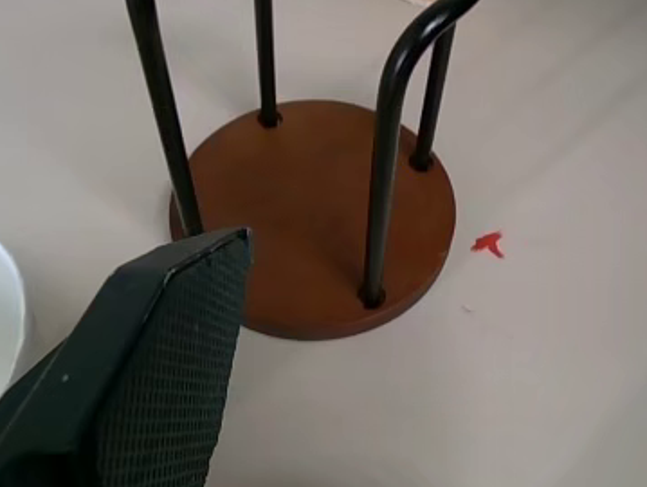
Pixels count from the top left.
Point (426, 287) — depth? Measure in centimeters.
25.5
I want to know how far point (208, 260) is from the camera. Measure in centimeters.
9.0
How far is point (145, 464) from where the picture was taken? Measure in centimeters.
7.2
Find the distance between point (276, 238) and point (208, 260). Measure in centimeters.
17.2
